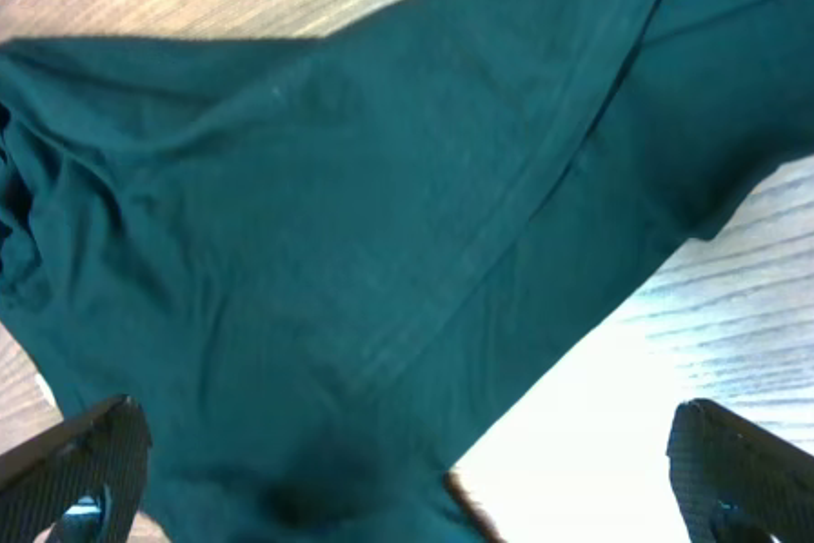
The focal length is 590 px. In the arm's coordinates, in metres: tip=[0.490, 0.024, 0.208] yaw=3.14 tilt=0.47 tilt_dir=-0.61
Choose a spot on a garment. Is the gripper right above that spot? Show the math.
Garment: pixel (309, 233)
Going straight down, the gripper lands at: (576, 218)
Offset right in the picture ~ -0.155 m
Offset up in the picture ~ -0.021 m
Picture right, in the arm's axes = (cos(yaw), sin(yaw)) = (cos(3.14), sin(3.14)) = (-1.000, 0.002)
Picture up, in the arm's axes = (-sin(yaw), cos(yaw)) = (-0.002, -1.000)
Move = offset right * picture right + offset up * picture up = -0.155 * (-1.000, 0.002) + (-0.021) * (-0.002, -1.000) = (0.155, 0.021) m
New position = tip + move = (0.490, 0.024) + (0.155, 0.021) = (0.645, 0.045) m
Distance to move = sqrt(0.155**2 + 0.021**2) = 0.156 m
Lined up (within 0.02 m)? 0.156 >= 0.02, so no
